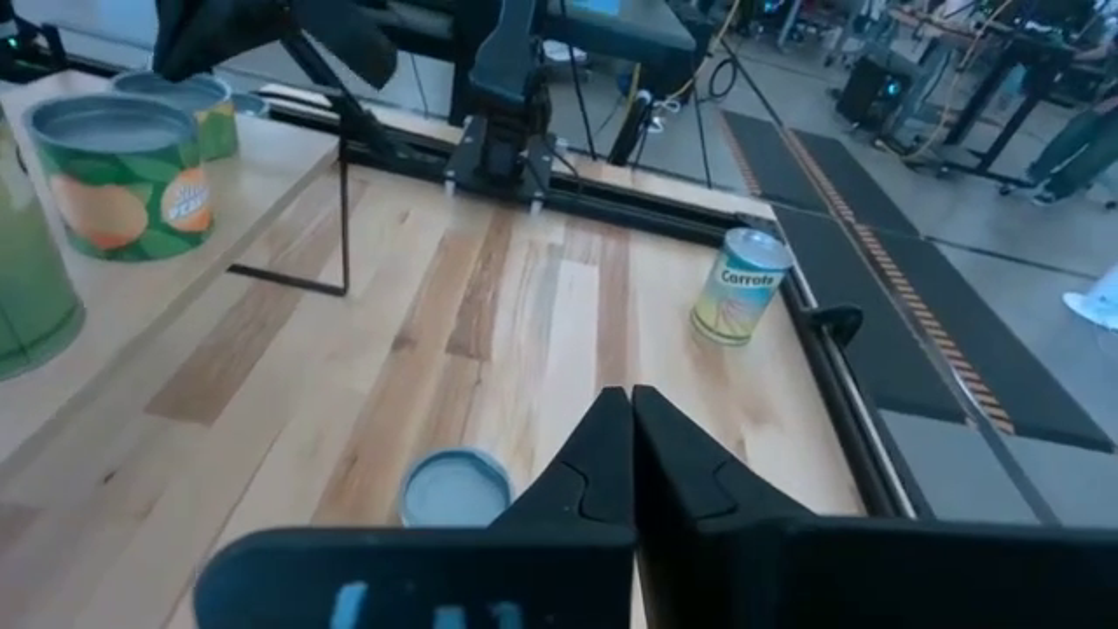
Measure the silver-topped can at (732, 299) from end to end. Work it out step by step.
Real size ≈ 11.6 cm
Endpoints: (713, 339), (765, 235)
Size in the image = √((765 - 713)² + (339 - 235)²) = 116 px
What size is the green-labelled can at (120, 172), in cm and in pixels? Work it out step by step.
Real size ≈ 8.4 cm
Endpoints: (106, 95), (137, 261)
Size in the image = √((137 - 106)² + (261 - 95)²) = 169 px
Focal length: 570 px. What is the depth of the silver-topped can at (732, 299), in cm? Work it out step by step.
Depth = focal length × real size / size in the image = 570 × 11.6 / 116 = 57.0 cm
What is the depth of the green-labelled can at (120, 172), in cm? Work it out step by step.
Depth = focal length × real size / size in the image = 570 × 8.4 / 169 = 28.3 cm
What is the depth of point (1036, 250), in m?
3.656
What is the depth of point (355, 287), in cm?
52.1
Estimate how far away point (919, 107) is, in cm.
468.1
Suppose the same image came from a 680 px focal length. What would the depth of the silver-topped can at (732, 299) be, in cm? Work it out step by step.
Depth = focal length × real size / size in the image = 680 × 11.6 / 116 = 68.0 cm
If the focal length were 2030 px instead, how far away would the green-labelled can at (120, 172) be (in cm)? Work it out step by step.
Depth = focal length × real size / size in the image = 2030 × 8.4 / 169 = 100.9 cm
